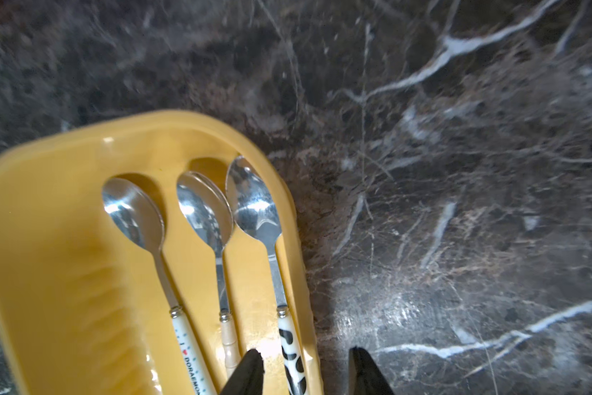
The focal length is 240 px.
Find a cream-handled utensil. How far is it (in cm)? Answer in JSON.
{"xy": [133, 211], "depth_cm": 15.6}
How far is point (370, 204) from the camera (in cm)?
15.4
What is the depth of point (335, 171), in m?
0.154
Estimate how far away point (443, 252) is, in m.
0.153
